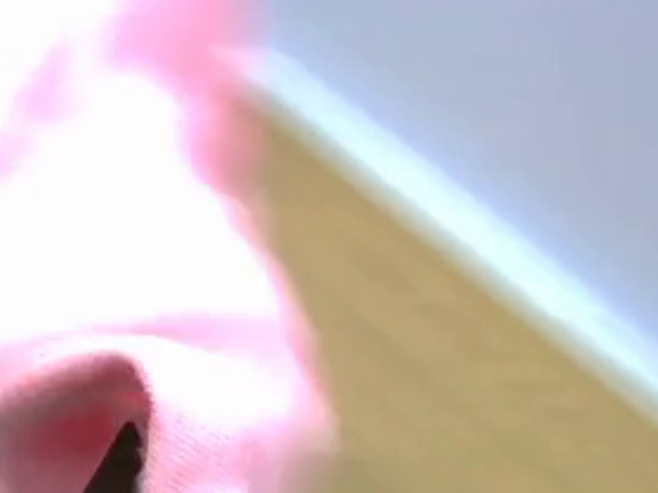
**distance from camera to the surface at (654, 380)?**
approximately 29.2 inches

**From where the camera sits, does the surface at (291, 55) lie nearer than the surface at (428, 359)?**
no

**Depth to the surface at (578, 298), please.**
approximately 30.9 inches

